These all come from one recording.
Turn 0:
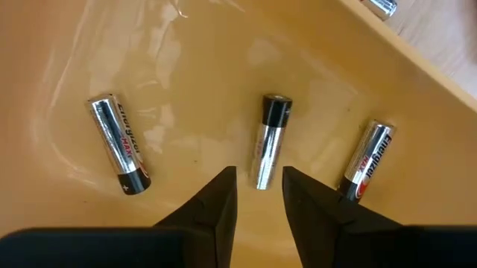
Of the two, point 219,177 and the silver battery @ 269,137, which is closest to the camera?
point 219,177
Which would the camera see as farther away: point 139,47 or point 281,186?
point 281,186
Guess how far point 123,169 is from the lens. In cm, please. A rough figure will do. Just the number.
12
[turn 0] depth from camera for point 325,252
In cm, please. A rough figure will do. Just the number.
7
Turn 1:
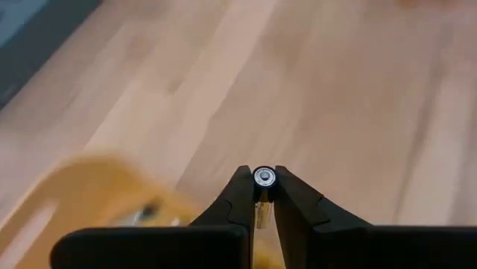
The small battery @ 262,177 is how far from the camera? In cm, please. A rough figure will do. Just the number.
9
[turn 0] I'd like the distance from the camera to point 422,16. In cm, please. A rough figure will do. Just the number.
12
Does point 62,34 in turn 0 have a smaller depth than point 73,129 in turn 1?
Yep.
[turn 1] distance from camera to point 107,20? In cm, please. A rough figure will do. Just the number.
26
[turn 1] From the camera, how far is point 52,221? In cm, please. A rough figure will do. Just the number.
20
